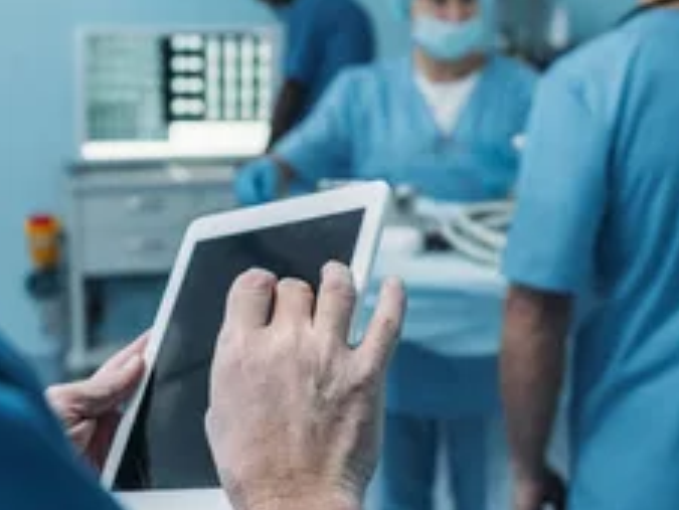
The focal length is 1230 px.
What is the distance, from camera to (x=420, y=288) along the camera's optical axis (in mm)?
1763

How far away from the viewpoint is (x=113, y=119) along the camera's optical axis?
3.80 m

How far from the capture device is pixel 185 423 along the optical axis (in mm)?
759

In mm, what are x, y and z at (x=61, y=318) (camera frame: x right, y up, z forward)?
(-897, -205, 3910)

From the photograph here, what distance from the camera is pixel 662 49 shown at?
53.9 inches

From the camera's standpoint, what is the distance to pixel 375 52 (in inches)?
149

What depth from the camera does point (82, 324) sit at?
3.76 m

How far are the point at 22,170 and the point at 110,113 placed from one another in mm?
360

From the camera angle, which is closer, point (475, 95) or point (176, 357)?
point (176, 357)

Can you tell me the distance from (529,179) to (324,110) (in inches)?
39.5

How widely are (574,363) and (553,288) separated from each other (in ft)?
0.53

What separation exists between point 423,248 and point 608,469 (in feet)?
1.94

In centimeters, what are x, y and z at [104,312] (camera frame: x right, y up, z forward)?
(-76, -18, 390)

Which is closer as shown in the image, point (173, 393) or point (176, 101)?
point (173, 393)

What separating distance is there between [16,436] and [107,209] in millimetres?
3276

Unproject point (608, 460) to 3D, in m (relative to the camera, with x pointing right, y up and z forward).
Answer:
(0.31, -0.24, 1.45)

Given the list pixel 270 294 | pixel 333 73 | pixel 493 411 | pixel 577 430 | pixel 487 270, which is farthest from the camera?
pixel 333 73

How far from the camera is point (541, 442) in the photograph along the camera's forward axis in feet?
5.05

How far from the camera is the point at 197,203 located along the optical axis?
12.1ft

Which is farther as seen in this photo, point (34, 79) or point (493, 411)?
point (34, 79)

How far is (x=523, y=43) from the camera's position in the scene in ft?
13.1

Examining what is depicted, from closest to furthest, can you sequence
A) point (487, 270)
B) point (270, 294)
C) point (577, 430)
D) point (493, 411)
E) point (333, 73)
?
point (270, 294)
point (577, 430)
point (487, 270)
point (493, 411)
point (333, 73)

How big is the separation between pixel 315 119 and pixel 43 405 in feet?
6.57
